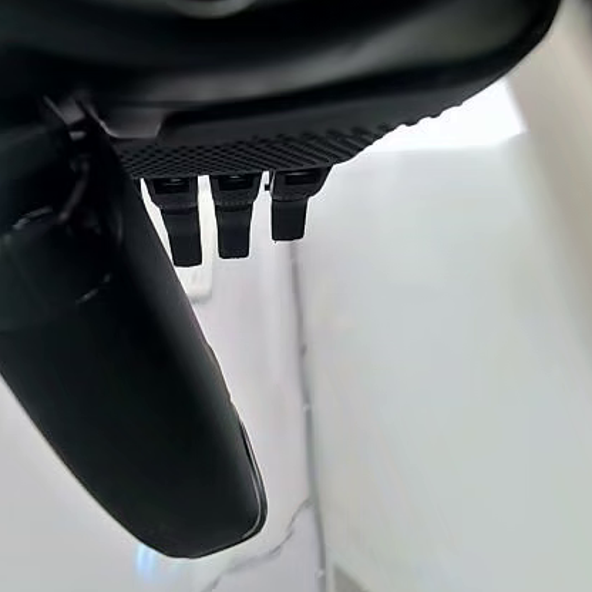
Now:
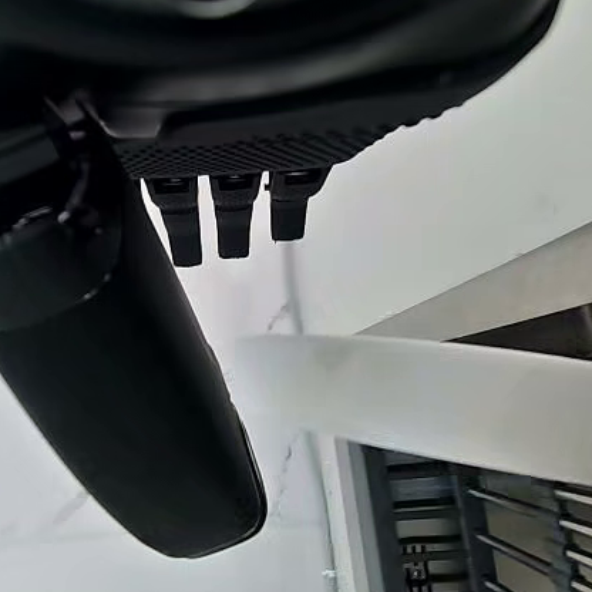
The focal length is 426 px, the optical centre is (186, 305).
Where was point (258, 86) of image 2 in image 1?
on the gripper
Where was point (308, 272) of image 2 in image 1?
[328, 481]
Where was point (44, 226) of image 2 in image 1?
on the gripper
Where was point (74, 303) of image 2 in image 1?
on the gripper
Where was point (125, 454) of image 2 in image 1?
on the gripper
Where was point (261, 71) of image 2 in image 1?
on the gripper
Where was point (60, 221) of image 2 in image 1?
on the gripper
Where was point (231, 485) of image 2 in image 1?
on the gripper
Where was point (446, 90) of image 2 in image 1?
on the gripper
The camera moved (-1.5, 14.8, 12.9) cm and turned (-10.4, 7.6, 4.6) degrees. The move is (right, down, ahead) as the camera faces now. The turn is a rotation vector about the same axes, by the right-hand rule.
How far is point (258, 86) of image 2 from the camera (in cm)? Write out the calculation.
Match in image 1: it moves with the camera, so can't triangulate
Depth ~ 4.9 cm
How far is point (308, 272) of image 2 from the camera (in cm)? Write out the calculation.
Match in image 1: (328, 481)
Lens distortion: small
Without the rotation = (328, 481) rotated by (10.4, -7.6, -4.6) degrees = (271, 383)
Disparity in y = 383 - 272 = 111 px
Pixels from centre = 383 - 305 = 78 px
Depth = (focal length * move down - pixels from centre * move ahead) / disparity = (426 * 14.8 - 78 * 12.9) / 111 = (6304.8 - 1006.2) / 111 = 5298.6 / 111 = 47.7 cm
